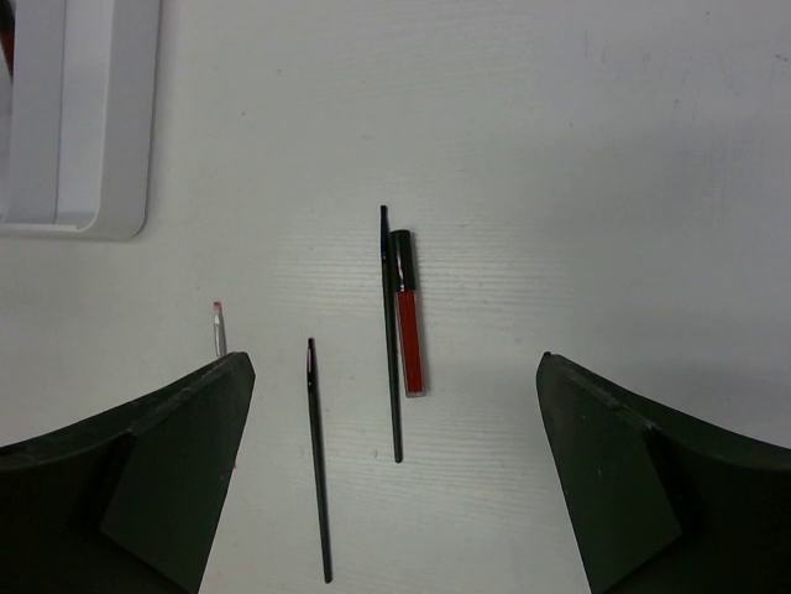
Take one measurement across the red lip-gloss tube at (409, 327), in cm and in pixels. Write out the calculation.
Real size ≈ 10.1 cm
Endpoints: (400, 230), (416, 396)
Size in pixels = √((416 − 400)² + (396 − 230)²) = 167 px
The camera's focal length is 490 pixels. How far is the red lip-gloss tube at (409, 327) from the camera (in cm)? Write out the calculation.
Depth = focal length × real size ÷ size in pixels = 490 × 10.1 ÷ 167 = 29.6 cm
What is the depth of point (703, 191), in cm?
26.0
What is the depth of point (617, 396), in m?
0.103
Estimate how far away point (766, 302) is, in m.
0.250
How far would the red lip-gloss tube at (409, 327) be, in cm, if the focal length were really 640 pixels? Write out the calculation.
Depth = focal length × real size ÷ size in pixels = 640 × 10.1 ÷ 167 = 38.7 cm
